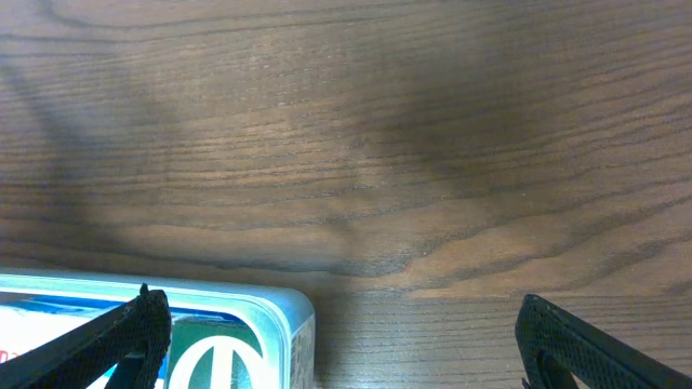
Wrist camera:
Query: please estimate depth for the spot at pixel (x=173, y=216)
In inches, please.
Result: The spot at pixel (x=173, y=216) sits 10.0 inches from the camera.
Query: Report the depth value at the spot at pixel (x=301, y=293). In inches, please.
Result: From where the picture was taken, the spot at pixel (x=301, y=293) is about 9.0 inches away.
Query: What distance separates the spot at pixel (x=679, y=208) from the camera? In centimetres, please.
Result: The spot at pixel (x=679, y=208) appears at a camera distance of 20.2 centimetres.
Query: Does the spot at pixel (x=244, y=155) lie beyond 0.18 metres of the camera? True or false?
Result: True
